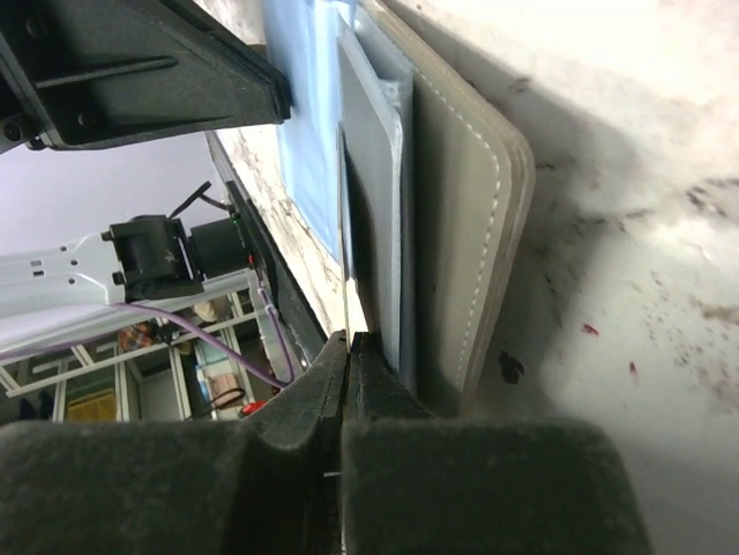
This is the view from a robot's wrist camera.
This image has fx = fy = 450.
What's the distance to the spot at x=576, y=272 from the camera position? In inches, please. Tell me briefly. 2.9 inches or so.
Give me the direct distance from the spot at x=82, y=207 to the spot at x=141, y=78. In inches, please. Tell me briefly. Somewhere around 26.3 inches.
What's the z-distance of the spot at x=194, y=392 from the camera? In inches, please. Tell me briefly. Around 103.5 inches.
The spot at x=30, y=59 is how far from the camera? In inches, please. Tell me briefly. 5.8 inches, roughly.
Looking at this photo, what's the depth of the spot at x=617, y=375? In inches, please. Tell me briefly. Depth: 2.9 inches.
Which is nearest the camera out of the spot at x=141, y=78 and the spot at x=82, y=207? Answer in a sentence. That's the spot at x=141, y=78.
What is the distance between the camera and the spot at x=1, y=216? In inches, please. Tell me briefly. Close to 25.9 inches.
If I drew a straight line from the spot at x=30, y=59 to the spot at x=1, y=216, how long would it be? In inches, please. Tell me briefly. ~26.4 inches
